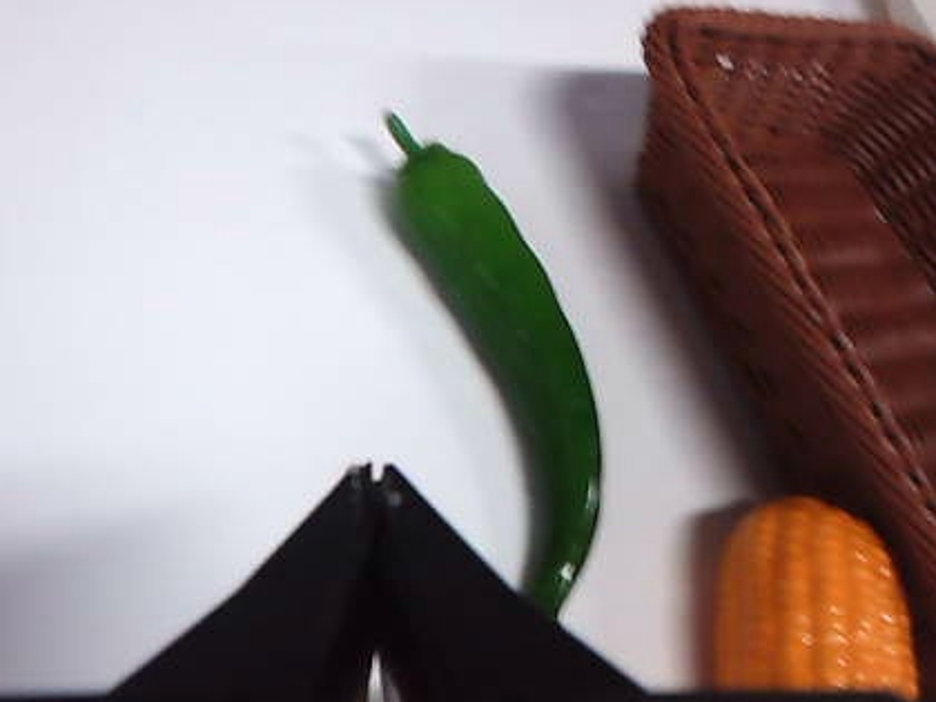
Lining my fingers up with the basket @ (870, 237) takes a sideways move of 218mm right.
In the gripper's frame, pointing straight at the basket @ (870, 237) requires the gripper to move down.
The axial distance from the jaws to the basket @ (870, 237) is 313mm.
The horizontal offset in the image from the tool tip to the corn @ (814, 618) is 122mm right.
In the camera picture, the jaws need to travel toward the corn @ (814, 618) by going down.
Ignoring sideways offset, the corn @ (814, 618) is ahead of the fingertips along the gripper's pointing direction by 117mm.
